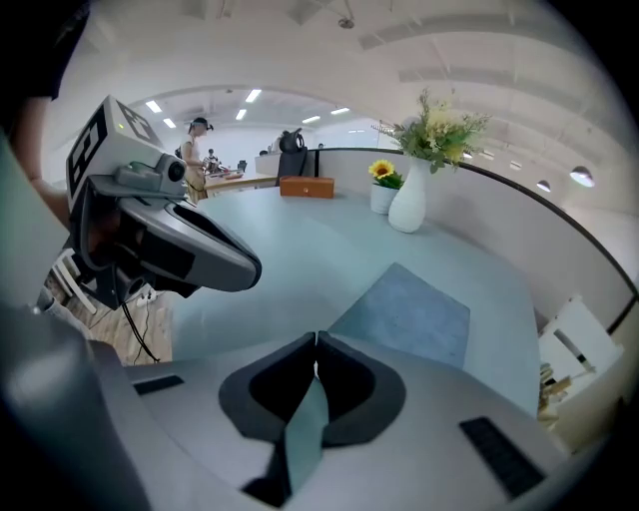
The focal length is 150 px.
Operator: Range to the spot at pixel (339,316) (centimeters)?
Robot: The depth is 17.5 cm.
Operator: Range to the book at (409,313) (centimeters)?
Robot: The depth is 16.3 cm.
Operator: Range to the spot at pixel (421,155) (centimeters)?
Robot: The depth is 27.7 cm.
